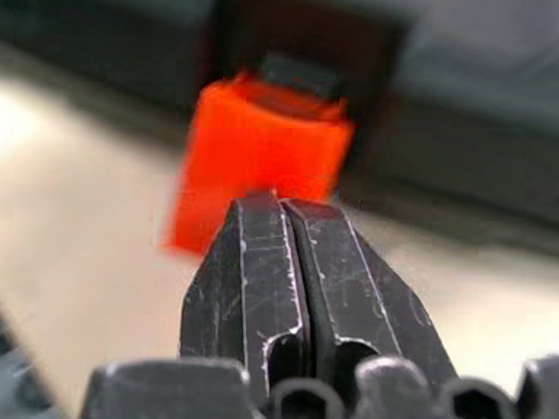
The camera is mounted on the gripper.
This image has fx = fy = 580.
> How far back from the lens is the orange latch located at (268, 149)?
about 4.1 inches
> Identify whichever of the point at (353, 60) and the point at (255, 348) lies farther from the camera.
the point at (353, 60)
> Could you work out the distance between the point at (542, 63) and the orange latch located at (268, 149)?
about 2.0 inches
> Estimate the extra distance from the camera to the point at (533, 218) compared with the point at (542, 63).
about 0.8 inches
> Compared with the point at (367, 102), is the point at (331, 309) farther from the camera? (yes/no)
no
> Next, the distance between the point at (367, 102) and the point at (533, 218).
about 1.7 inches
